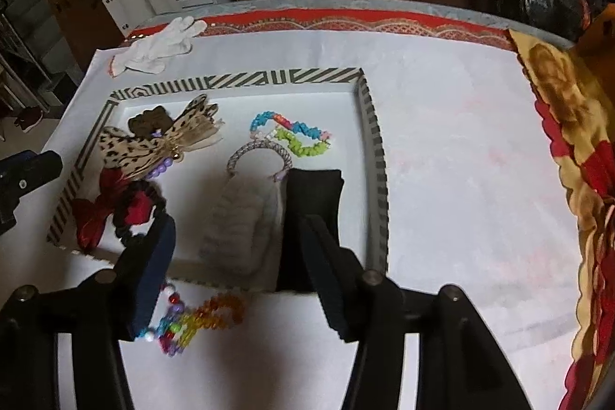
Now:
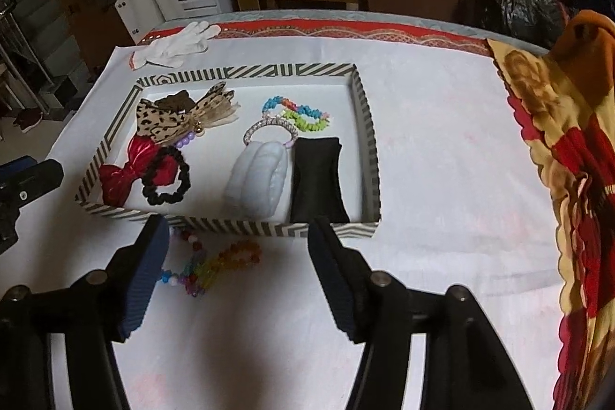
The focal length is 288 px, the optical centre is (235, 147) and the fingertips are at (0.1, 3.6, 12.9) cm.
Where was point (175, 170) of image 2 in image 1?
[148, 208]
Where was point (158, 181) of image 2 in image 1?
[130, 220]
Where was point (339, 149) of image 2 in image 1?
[340, 186]
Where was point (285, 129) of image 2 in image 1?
[276, 154]
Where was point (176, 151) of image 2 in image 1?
[149, 185]
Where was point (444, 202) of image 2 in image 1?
[463, 245]
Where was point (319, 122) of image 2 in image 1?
[318, 144]
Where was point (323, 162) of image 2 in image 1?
[320, 203]
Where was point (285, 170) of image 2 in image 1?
[274, 211]
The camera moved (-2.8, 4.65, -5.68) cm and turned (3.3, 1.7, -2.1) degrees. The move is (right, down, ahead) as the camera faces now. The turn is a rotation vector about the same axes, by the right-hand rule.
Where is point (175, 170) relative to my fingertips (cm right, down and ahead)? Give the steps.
Match in image 1: (148, 208)
Lens distortion: small
With the camera's turn undone = (148, 208) rotated by (-3.3, -1.7, 2.1) degrees = (135, 223)
Shift in y = 223 - 170 = 53 px
Pixels from centre = 223 - 147 = 76 px
Depth = (focal length * move down - pixels from centre * move ahead) / shift = (288 * 4.65 - 76 * (-5.68)) / 53 = (1339.2 - (-431.68)) / 53 = 1770.88 / 53 = 33.4 cm
Right of the camera: about -7.2 cm
Down from the camera: about 2.8 cm
From the fingertips = (right, down, depth) - fingertips = (-7.2, 2.8, 33.4) - (0.1, 3.6, 12.9) = (-7.3, -0.8, 20.5) cm
Is that point where the fingertips would close? no
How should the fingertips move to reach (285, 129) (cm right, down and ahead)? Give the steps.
Match in image 1: (276, 154)
Lens distortion: small
With the camera's turn undone = (276, 154) rotated by (-3.3, -1.7, 2.1) degrees = (267, 172)
Shift in y = 172 - 129 = 43 px
Pixels from centre = 172 - 147 = 25 px
Depth = (focal length * move down - pixels from centre * move ahead) / shift = (288 * 4.65 - 25 * (-5.68)) / 43 = (1339.2 - (-142)) / 43 = 1481.2 / 43 = 34.4 cm
Right of the camera = (x - centre x) * depth / focal length = (285 - 235) * 34.4 / 288 = 6.0 cm
Down from the camera = (y - centre y) * depth / focal length = (129 - 147) * 34.4 / 288 = -2.1 cm
From the fingertips = (right, down, depth) - fingertips = (6.0, -2.1, 34.4) - (0.1, 3.6, 12.9) = (5.9, -5.7, 21.5) cm
Is that point where the fingertips would close? no
